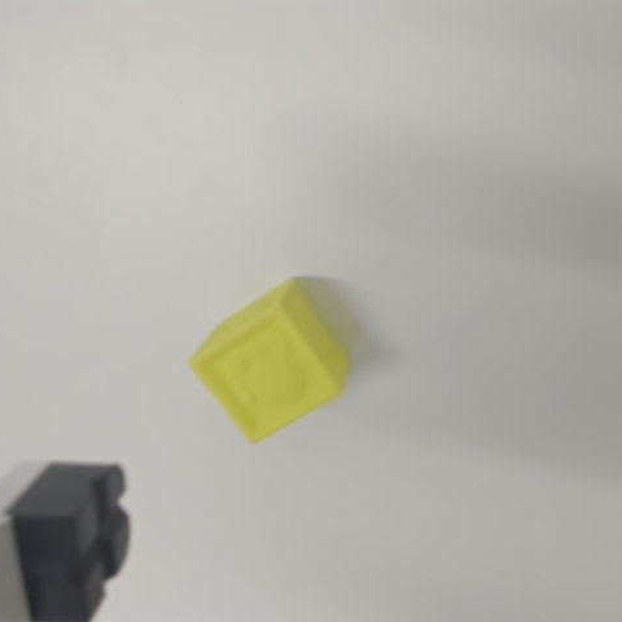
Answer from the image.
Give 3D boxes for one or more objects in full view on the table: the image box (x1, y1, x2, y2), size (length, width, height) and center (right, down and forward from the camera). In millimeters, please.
1. yellow cube block: [190, 280, 349, 442]; [57, 56, 49]; [-18, 21, 340] mm

